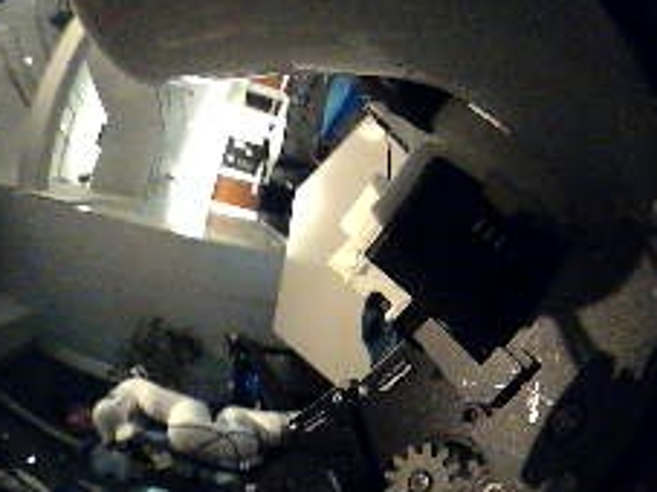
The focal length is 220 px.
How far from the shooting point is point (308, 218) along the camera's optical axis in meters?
1.060

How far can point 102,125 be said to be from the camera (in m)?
2.555

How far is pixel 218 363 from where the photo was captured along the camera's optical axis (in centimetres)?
211.2

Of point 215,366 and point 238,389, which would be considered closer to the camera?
point 238,389

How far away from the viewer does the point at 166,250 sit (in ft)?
5.956

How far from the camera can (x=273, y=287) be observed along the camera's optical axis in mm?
2321

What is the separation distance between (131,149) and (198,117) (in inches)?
69.72

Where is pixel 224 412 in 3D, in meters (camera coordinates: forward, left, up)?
(0.447, 0.252, -0.447)

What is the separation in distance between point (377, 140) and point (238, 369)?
1.323 meters

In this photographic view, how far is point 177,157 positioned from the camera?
3.811 metres

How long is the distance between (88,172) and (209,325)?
431.7 cm

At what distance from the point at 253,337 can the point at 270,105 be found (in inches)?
230.19

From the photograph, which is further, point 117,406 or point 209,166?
point 209,166

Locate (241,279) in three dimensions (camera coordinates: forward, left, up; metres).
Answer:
(2.163, 0.898, -0.358)

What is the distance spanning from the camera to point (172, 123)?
3.341 metres

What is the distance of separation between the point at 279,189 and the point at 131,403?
2750 mm

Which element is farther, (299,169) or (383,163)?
(299,169)

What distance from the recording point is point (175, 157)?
12.309ft

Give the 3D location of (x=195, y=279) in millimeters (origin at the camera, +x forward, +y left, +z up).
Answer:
(1958, 1342, -354)

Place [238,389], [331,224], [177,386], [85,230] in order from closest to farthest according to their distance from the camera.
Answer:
[331,224], [238,389], [85,230], [177,386]

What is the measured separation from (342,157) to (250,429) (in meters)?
0.929

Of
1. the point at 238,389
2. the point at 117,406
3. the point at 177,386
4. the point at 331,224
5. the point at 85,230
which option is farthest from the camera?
the point at 177,386

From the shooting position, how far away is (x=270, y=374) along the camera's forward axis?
89.8cm
